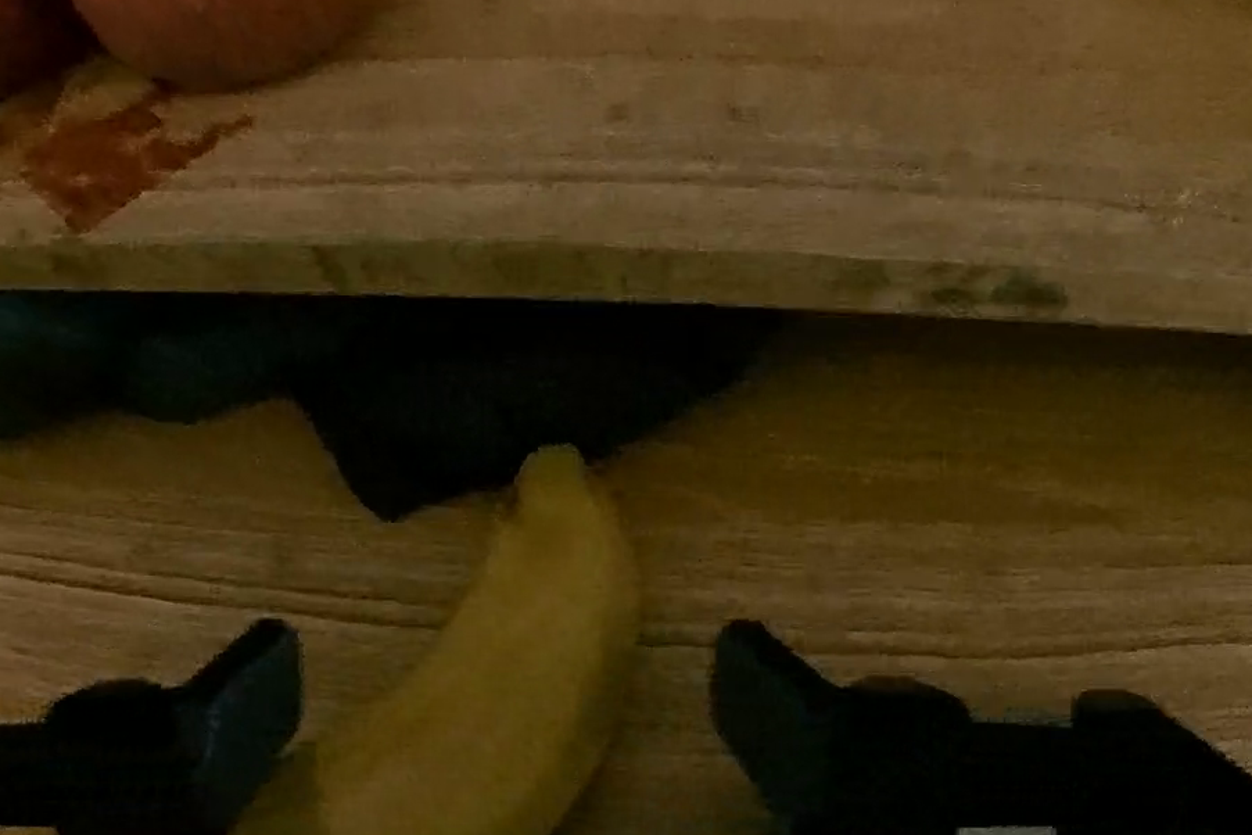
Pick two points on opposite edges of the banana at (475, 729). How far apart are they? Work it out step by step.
Actual size: about 3.0 cm
Endpoints: (409, 675), (569, 806)
Size in the image = sqrt((569 - 409)^2 + (806 - 675)^2) = 207 px
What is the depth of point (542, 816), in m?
0.139
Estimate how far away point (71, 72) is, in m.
0.206
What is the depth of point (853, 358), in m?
0.216
